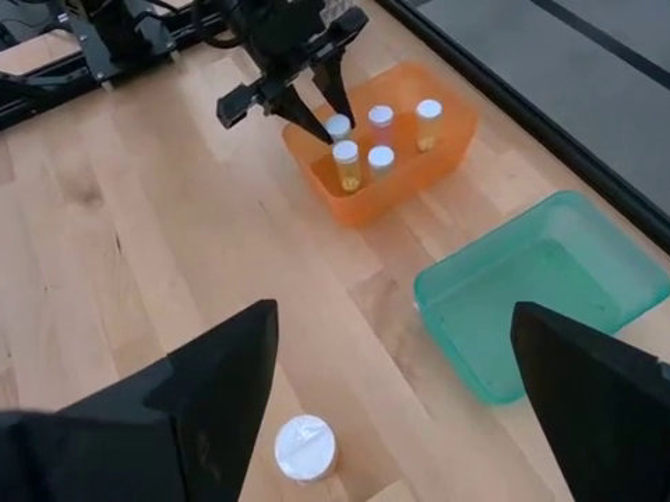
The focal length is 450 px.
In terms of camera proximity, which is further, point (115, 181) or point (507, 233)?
point (115, 181)

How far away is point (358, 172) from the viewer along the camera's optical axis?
0.50m

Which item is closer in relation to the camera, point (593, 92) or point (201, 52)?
point (201, 52)

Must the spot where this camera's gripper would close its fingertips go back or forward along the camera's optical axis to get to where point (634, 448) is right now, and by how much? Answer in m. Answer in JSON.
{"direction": "back", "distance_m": 0.042}

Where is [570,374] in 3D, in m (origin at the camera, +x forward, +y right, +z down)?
(0.081, 0.043, 0.023)

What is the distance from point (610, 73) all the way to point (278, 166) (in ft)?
5.78

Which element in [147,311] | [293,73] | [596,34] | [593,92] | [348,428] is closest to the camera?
[348,428]

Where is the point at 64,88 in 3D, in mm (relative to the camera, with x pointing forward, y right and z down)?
(680, -398, -240)

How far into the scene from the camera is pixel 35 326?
0.50m

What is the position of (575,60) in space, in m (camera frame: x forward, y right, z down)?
(1.804, 0.988, -0.781)

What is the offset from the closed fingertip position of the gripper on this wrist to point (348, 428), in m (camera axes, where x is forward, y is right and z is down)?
(0.295, -0.003, 0.140)

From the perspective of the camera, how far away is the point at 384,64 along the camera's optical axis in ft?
2.10

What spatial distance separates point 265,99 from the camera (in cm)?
44.9

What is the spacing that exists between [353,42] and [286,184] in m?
0.28

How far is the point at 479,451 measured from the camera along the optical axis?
0.38 meters

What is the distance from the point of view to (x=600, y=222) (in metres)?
0.40

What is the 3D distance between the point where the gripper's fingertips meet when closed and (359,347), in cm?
34.1

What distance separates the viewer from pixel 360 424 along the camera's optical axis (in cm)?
40.5

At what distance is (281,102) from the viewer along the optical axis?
460 millimetres

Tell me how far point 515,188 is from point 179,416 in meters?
0.51

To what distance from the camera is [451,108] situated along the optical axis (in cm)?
51.0

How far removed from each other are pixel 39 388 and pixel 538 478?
476 millimetres

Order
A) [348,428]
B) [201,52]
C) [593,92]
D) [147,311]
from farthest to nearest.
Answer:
[593,92], [201,52], [147,311], [348,428]

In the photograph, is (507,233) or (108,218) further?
(108,218)

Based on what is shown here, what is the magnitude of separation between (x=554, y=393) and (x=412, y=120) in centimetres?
51.9

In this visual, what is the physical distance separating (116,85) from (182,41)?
0.12 m

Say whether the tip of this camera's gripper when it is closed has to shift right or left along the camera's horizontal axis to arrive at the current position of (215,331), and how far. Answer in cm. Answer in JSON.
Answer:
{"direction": "left", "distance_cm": 3.9}
